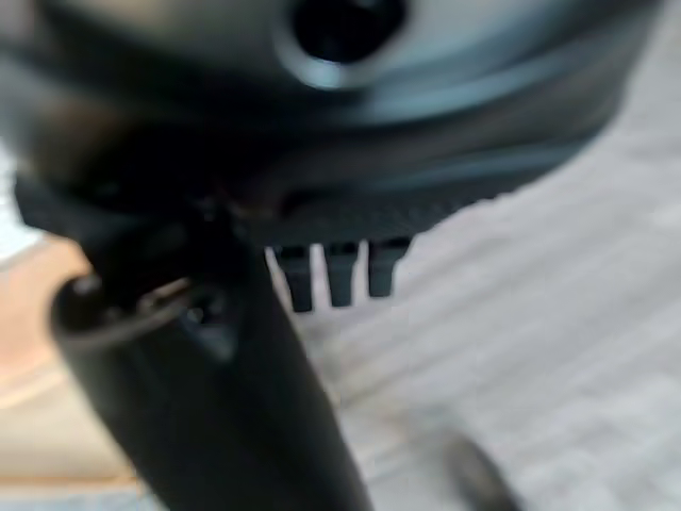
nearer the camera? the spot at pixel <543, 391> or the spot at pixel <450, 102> the spot at pixel <450, 102>
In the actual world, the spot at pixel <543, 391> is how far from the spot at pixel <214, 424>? 65.8 centimetres
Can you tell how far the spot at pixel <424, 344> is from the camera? 61.6 centimetres
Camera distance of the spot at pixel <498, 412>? 55.9 centimetres
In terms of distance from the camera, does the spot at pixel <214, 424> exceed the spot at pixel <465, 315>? no
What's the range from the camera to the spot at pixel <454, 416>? 56.7 centimetres
